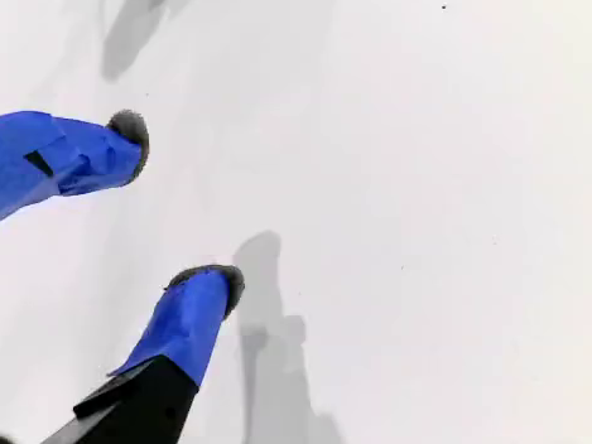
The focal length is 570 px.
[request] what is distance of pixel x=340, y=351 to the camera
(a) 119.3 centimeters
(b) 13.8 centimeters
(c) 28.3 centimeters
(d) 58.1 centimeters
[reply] (b)
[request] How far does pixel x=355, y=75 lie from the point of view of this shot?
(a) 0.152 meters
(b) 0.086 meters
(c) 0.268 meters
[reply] (a)
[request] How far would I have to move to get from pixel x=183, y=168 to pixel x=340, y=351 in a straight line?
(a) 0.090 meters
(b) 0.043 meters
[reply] (a)
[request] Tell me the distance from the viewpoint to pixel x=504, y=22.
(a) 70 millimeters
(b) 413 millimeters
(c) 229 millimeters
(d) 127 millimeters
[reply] (d)
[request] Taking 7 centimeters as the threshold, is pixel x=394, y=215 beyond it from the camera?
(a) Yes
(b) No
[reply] (a)
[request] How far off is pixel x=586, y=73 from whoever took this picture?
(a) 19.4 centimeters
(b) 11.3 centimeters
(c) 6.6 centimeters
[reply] (b)
